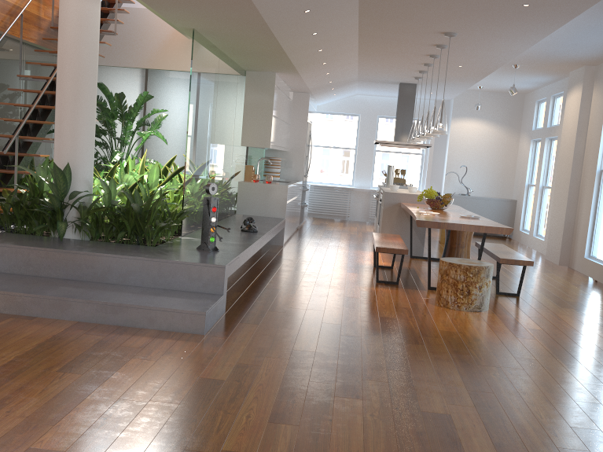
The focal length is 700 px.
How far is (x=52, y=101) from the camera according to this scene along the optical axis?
7.54 metres

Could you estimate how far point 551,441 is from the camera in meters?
3.19

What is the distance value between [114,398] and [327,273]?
4353mm

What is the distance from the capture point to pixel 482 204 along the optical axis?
1321 centimetres

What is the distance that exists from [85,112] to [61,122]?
21cm

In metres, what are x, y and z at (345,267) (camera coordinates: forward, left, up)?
(7.91, -0.50, -0.47)

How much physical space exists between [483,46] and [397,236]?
2257 mm

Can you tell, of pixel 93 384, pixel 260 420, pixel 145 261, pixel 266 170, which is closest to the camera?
pixel 260 420

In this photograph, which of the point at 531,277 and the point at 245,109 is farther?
the point at 245,109

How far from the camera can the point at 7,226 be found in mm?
6383

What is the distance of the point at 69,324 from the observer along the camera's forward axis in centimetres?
447

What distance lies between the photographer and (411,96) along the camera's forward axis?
11.5 metres

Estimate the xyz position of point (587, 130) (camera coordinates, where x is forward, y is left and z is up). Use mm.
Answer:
(9525, -3830, 1270)

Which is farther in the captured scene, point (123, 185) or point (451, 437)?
point (123, 185)

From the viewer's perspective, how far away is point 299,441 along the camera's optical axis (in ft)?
9.60

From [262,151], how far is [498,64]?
165 inches

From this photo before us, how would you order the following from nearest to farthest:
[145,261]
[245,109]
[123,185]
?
[145,261] → [123,185] → [245,109]

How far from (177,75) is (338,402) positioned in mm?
7438

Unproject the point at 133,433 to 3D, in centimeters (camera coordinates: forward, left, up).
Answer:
(285, 70, -86)

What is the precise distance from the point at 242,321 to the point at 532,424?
221 cm

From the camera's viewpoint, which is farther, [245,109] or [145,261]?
[245,109]

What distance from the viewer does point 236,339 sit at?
176 inches

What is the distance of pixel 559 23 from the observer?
6239 millimetres
